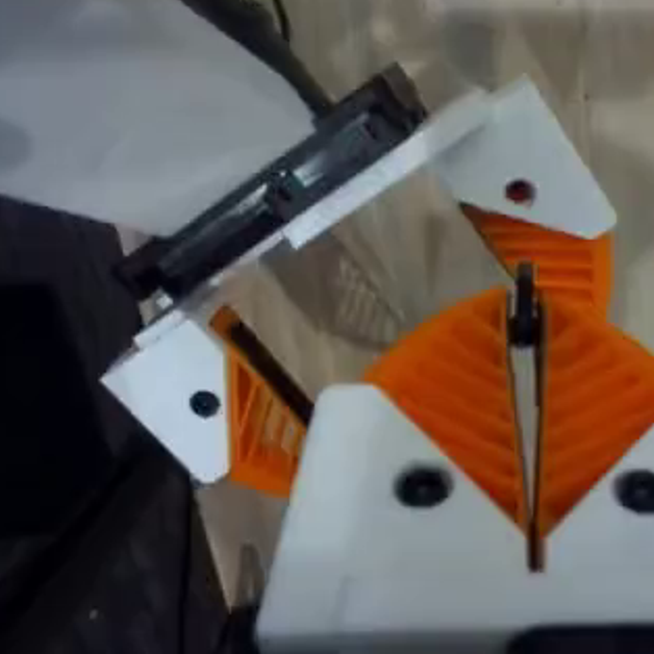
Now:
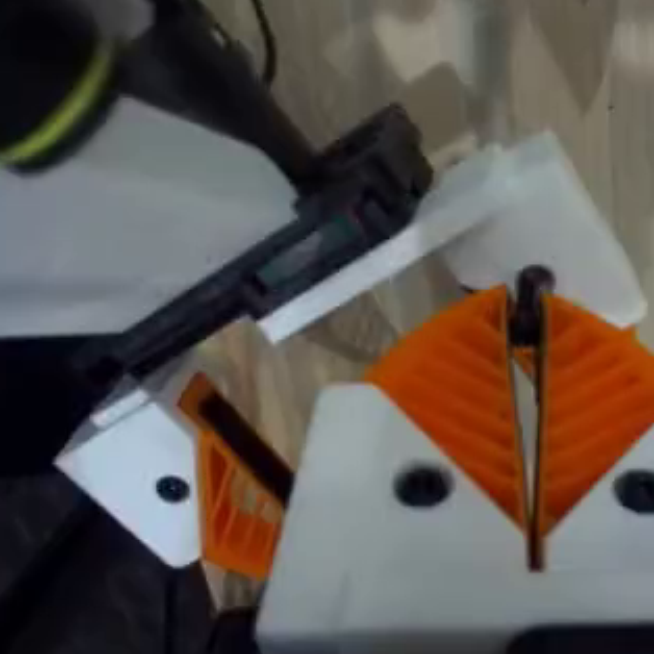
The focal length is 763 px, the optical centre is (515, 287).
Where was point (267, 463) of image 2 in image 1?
[287, 388]
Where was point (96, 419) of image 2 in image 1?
[138, 339]
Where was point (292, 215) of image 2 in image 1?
[311, 129]
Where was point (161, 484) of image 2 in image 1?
[194, 399]
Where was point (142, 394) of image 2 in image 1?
[178, 314]
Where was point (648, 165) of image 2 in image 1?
[623, 148]
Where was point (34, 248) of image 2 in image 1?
[111, 110]
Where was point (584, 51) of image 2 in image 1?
[560, 46]
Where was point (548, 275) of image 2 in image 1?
[529, 186]
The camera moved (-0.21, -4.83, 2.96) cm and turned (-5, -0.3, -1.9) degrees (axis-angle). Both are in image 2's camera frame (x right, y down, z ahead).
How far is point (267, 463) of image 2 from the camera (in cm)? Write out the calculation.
Same point in image 1: (287, 388)
Lens distortion: small
With the camera's turn undone = (287, 388) rotated by (5, 0.3, 1.9) degrees = (291, 313)
Shift in y = 313 - 463 = -150 px
Pixels from centre = 313 - 287 = 26 px
Depth = (focal length · move down - pixels from centre · move ahead) / shift = (763 · (-4.83) - 26 · 2.96) / (-150) = (-3685.29 - 76.96) / (-150) = -3762.25 / (-150) = 25.1 cm
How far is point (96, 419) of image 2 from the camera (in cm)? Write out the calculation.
Same point in image 1: (138, 339)
Lens distortion: small
With the camera's turn undone = (138, 339) rotated by (5, 0.3, 1.9) degrees = (143, 260)
Shift in y = 260 - 419 = -159 px
Pixels from centre = 260 - 287 = -27 px
Depth = (focal length · move down - pixels from centre · move ahead) / shift = (763 · (-4.83) - (-27) · 2.96) / (-159) = (-3685.29 - (-79.92)) / (-159) = -3605.37 / (-159) = 22.7 cm
